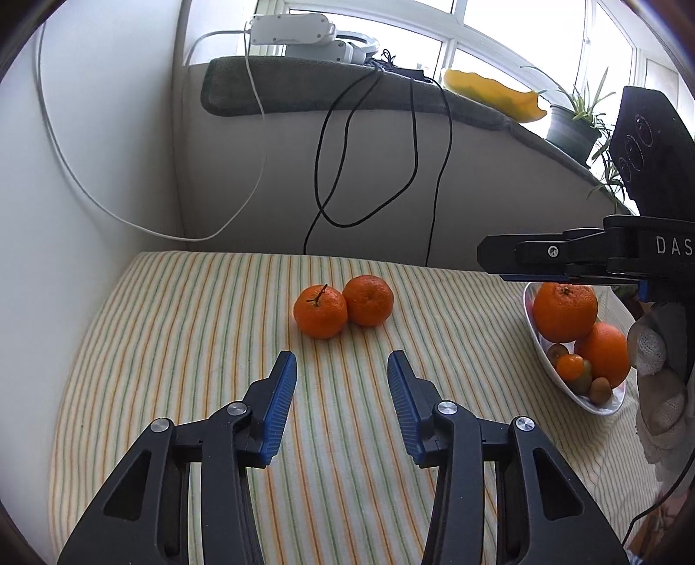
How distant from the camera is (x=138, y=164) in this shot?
200 mm

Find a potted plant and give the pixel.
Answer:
[574,126]

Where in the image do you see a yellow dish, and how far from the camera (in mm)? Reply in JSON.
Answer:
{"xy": [495, 93], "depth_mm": 281}

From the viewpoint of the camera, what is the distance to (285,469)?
0.388 ft

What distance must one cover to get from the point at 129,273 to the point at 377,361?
0.238 meters

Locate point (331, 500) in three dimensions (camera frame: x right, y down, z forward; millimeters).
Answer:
(-6, 112, 109)

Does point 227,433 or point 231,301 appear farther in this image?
point 231,301

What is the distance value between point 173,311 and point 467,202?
1.396ft

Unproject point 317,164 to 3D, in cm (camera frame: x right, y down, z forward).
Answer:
(-3.3, -16.1, 31.7)

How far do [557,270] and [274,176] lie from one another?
330 millimetres

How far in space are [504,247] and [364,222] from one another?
29.6 cm

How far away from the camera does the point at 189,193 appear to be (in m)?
0.321

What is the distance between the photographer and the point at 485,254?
11.4cm

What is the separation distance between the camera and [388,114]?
281 millimetres

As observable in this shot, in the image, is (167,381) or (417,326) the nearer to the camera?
(167,381)

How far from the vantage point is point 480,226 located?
1.393 feet

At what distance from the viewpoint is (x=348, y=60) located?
10.29 inches

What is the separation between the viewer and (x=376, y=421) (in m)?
0.149

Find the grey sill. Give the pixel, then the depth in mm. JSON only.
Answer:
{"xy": [350, 98], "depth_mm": 262}

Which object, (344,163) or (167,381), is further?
(344,163)
